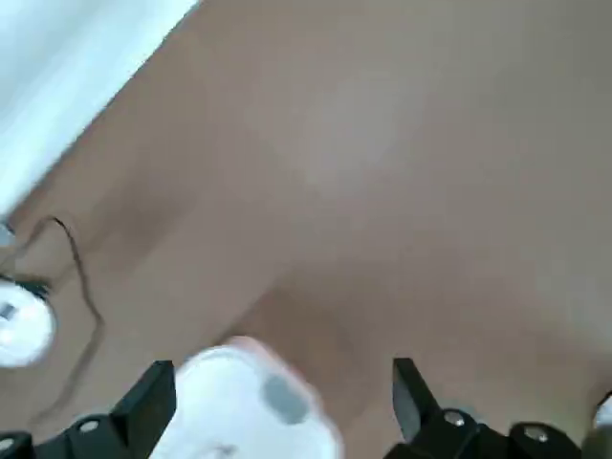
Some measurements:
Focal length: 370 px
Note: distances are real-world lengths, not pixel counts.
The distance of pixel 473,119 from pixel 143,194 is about 48.9 centimeters.
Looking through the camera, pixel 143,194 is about 55.3 centimeters away.
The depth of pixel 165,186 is 54.9 centimeters.
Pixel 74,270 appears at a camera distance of 56.7 centimeters.
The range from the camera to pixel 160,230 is 55.2 centimeters.
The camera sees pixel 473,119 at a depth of 51.4 centimeters.
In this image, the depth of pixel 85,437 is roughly 9.2 centimeters.
